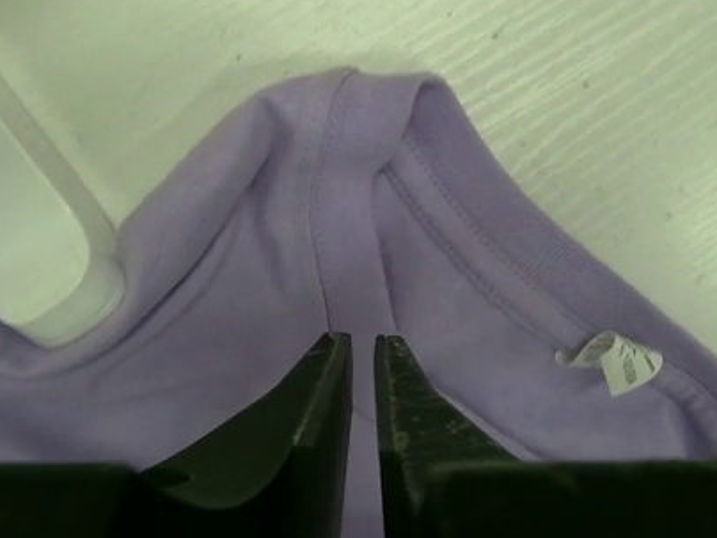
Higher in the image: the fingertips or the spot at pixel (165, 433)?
In the image, the fingertips appear higher than the spot at pixel (165, 433).
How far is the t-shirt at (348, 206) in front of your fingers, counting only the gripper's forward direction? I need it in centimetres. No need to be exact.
Around 5 cm forward.
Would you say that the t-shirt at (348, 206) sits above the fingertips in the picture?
Yes.
